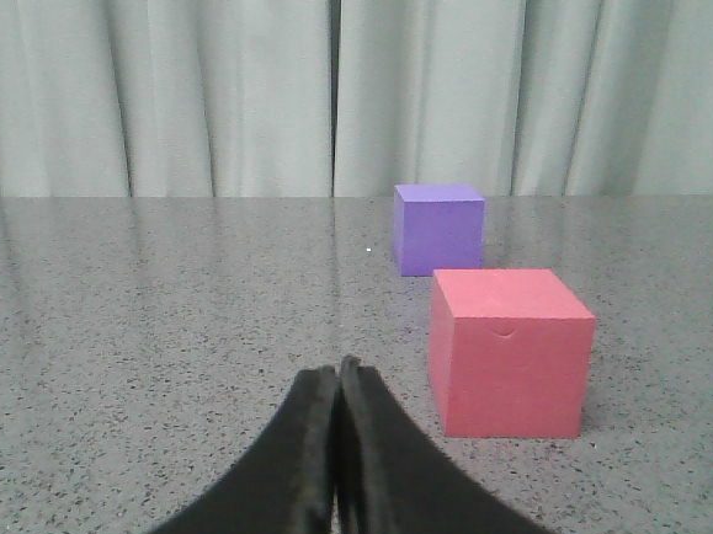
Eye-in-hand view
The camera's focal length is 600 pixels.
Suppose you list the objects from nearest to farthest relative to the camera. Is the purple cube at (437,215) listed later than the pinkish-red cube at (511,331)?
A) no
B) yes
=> B
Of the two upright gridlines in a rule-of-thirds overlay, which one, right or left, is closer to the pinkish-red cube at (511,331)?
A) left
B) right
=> B
